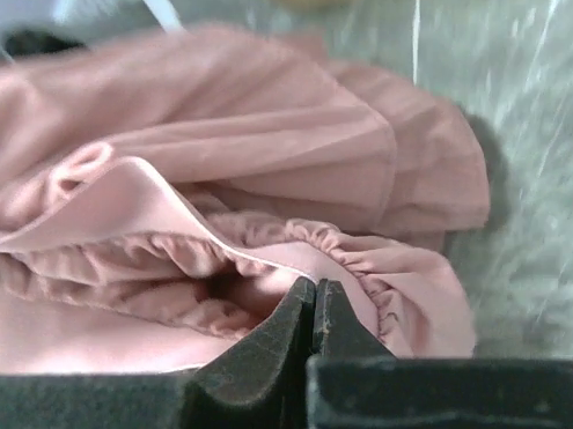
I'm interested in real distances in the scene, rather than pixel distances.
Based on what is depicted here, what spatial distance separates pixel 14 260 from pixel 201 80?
11.4cm

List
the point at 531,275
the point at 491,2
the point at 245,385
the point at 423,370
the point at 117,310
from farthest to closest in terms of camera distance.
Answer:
the point at 491,2 → the point at 531,275 → the point at 117,310 → the point at 245,385 → the point at 423,370

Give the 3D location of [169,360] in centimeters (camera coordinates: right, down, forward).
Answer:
(-4.6, 5.8, 20.3)

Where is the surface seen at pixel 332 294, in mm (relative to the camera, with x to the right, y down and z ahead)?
(12, 20, 126)

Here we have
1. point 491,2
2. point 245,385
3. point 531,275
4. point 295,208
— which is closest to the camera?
point 245,385

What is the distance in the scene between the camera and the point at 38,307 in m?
0.223

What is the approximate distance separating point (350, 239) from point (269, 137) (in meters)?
0.063

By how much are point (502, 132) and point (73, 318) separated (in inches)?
9.79

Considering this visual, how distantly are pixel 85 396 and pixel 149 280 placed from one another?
0.195 meters

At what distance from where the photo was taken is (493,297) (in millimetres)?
284

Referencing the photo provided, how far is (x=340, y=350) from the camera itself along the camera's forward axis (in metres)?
0.088

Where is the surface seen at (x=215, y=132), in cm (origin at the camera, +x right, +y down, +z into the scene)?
(-3.1, -3.7, 23.2)

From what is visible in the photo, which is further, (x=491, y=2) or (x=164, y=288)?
(x=491, y=2)

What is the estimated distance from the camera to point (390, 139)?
24.1 cm

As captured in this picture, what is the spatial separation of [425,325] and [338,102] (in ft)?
0.385

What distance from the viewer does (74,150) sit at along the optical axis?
0.224 meters

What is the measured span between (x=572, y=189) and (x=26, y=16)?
0.685 m

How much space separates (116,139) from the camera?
0.699 feet

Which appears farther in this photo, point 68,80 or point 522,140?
point 522,140

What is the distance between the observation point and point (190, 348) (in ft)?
0.668

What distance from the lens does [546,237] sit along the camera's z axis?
0.265 m

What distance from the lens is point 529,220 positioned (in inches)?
10.76

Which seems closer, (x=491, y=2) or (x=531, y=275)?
(x=531, y=275)
